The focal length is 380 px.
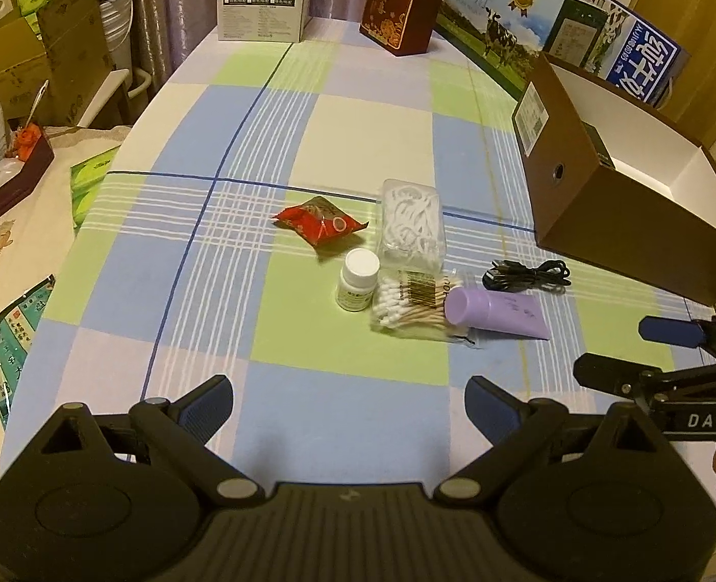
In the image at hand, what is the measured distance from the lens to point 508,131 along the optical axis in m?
0.459

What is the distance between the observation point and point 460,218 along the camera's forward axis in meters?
0.364

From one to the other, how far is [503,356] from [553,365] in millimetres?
52

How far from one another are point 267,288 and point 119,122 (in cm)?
132.2

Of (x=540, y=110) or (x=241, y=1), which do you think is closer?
(x=540, y=110)

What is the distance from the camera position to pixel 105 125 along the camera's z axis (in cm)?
99.4

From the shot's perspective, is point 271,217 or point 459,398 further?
point 271,217

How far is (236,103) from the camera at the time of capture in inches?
15.82

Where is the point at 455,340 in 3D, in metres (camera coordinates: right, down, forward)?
(0.078, 0.039, 0.294)

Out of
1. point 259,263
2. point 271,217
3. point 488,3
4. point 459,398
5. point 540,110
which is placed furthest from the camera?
point 488,3

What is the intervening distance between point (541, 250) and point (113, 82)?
1.327m

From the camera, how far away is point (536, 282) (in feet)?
1.082

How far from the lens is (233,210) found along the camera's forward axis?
1.069ft

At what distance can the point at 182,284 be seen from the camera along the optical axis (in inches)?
11.11

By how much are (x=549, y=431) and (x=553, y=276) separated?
0.950 feet

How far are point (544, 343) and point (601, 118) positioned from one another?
1.239 feet

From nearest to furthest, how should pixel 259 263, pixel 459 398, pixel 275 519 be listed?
1. pixel 275 519
2. pixel 459 398
3. pixel 259 263

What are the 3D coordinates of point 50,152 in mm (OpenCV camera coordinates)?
(-751, -339, 660)

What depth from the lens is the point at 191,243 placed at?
0.993 ft

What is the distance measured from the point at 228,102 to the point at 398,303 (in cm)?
32.5

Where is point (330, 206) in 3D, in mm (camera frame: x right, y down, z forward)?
(-23, -70, 310)

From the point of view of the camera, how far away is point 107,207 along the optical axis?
306 mm

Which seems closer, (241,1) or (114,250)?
(114,250)
